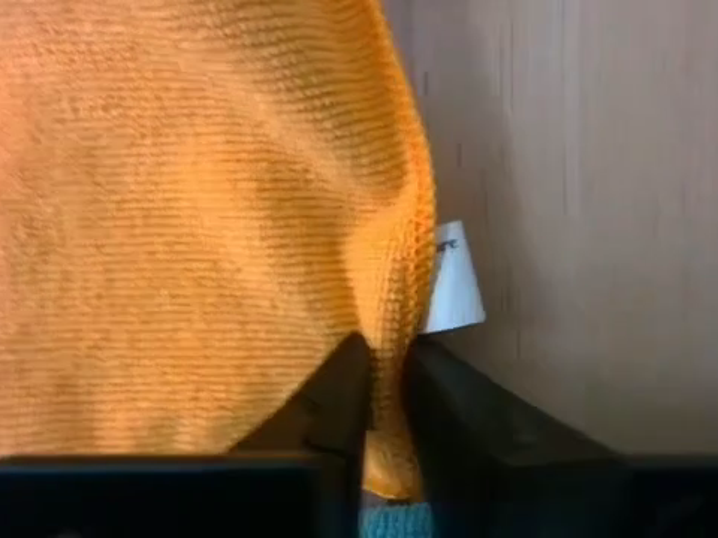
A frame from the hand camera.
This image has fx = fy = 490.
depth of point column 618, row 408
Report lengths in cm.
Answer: 9.9 centimeters.
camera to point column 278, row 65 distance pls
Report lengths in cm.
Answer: 8.9 centimeters.
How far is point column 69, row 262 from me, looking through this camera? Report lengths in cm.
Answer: 9.9 centimeters.
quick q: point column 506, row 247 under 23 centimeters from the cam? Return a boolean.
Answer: True
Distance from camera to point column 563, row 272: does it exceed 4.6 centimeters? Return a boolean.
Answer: True
